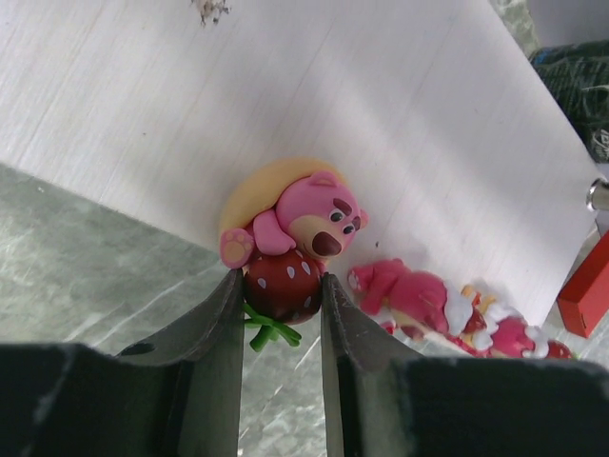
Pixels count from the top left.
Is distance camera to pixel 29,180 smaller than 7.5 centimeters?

No

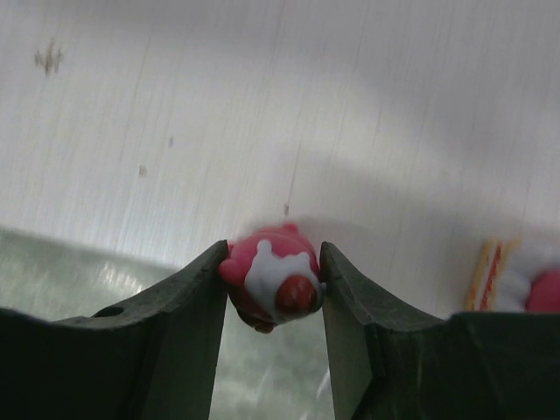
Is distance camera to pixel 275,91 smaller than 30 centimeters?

Yes

